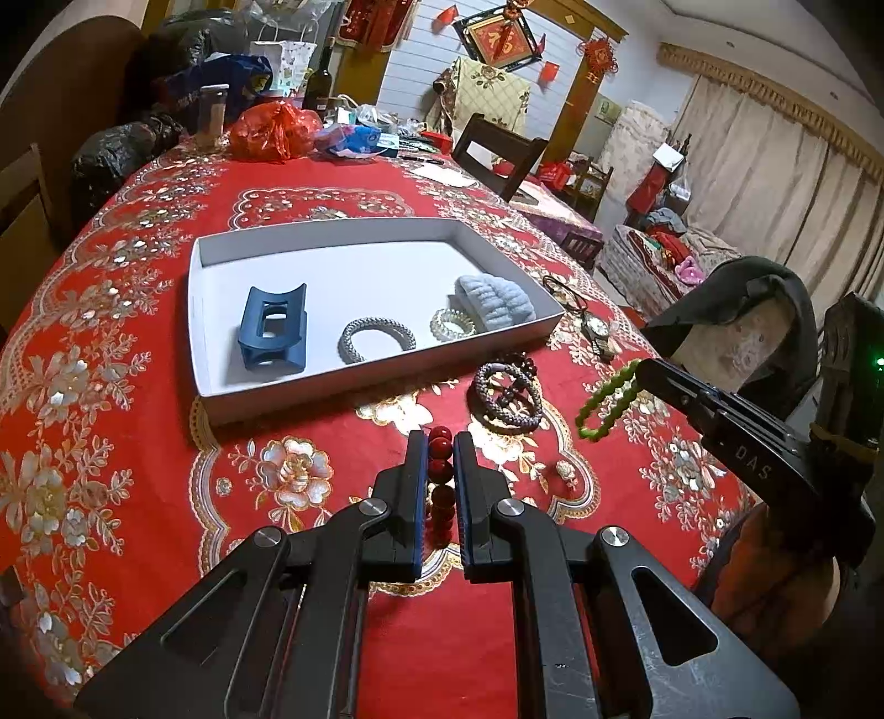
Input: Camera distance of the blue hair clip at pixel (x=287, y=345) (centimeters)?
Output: 21.5 cm from the camera.
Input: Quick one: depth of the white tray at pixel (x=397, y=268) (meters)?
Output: That's 0.368 m.
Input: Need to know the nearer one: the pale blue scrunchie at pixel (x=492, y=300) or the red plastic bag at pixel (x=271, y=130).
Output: The pale blue scrunchie, I think.
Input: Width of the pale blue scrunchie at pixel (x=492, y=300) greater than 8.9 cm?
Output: nope
